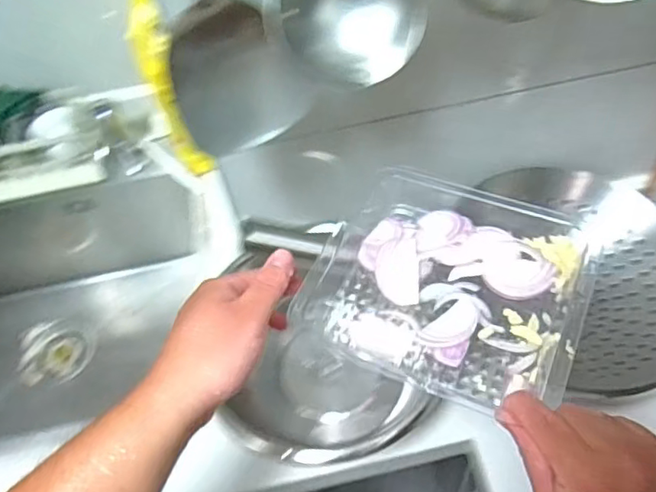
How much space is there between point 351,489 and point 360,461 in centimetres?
72.7

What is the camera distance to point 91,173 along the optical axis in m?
0.84

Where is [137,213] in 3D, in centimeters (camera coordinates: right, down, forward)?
(-33.0, -5.6, 104.8)

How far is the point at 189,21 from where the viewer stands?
0.36 meters

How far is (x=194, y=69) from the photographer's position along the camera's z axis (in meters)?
0.38

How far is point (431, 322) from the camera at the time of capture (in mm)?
428

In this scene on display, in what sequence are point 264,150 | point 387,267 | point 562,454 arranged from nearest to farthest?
point 562,454 → point 387,267 → point 264,150

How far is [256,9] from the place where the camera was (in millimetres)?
374

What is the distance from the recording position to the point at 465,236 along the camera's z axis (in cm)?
45.7

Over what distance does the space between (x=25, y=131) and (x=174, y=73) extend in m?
0.49

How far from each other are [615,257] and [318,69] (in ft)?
1.37

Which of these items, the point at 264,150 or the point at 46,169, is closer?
the point at 264,150

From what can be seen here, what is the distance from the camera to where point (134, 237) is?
108.6 cm

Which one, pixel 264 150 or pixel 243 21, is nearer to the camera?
pixel 243 21

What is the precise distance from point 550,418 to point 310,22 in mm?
281

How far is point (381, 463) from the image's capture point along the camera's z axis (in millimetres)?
616

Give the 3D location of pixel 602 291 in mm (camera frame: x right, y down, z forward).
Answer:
(293, 48, 621)

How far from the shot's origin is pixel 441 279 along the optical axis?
0.46 meters

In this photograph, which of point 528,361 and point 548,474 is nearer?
point 548,474

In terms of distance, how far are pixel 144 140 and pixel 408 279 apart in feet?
1.74

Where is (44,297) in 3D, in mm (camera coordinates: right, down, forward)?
(-456, 83, 977)

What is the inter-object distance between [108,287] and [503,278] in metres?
0.74

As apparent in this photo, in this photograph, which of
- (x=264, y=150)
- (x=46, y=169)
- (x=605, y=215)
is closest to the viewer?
(x=264, y=150)
